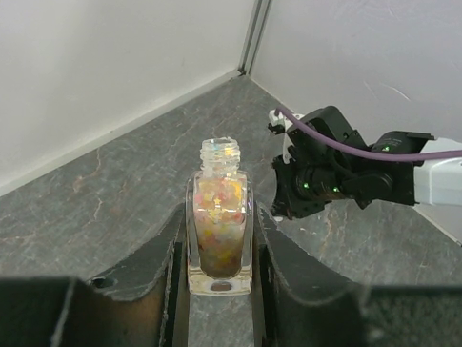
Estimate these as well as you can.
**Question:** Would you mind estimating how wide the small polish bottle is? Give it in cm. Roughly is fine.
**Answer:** 2 centimetres

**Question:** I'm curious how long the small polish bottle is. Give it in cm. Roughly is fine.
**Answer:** 5 centimetres

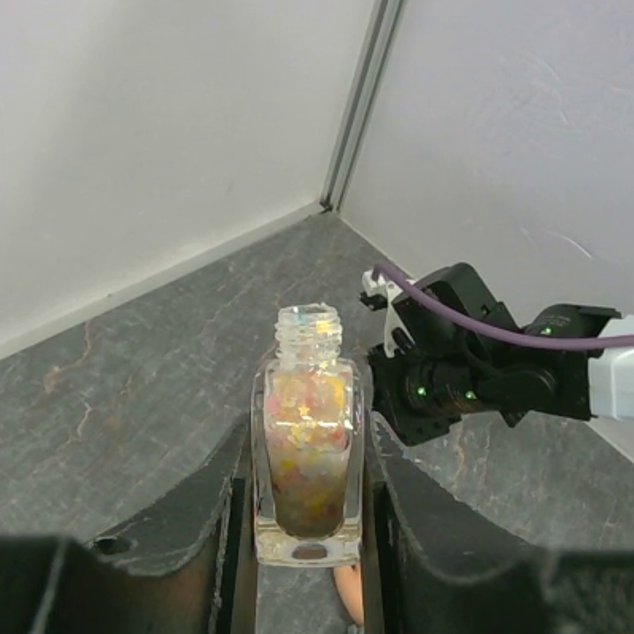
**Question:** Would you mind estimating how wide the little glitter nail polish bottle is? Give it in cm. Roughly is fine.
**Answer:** 2 centimetres

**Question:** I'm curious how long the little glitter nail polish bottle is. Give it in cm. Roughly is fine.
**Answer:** 5 centimetres

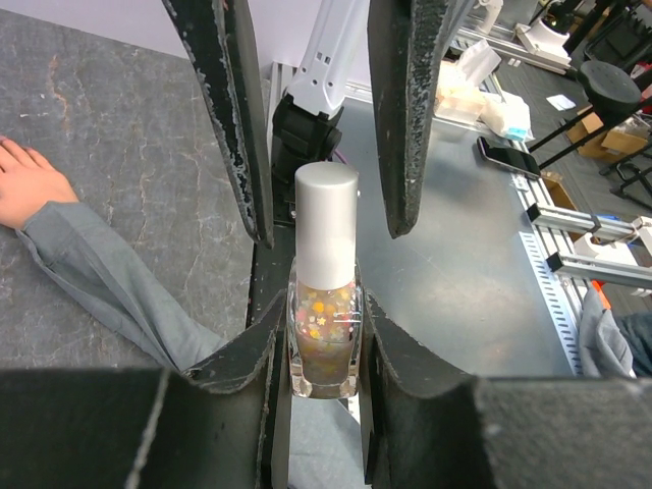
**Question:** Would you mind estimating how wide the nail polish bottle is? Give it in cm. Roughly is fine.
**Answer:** 2 centimetres

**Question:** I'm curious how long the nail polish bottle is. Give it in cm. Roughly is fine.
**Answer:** 7 centimetres

